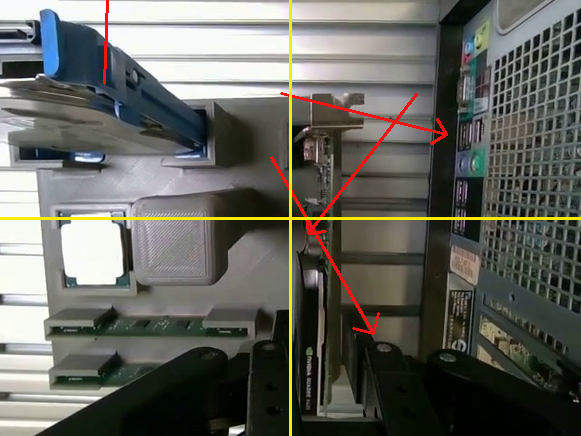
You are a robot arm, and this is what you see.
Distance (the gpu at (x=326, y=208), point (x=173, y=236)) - 8.8 cm
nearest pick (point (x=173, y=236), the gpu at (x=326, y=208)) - point (x=173, y=236)
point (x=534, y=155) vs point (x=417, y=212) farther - point (x=417, y=212)
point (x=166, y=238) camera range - 11.3 cm
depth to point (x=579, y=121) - 12.8 cm
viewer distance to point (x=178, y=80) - 25.2 cm
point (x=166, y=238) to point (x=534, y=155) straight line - 15.4 cm
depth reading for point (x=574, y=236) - 13.0 cm
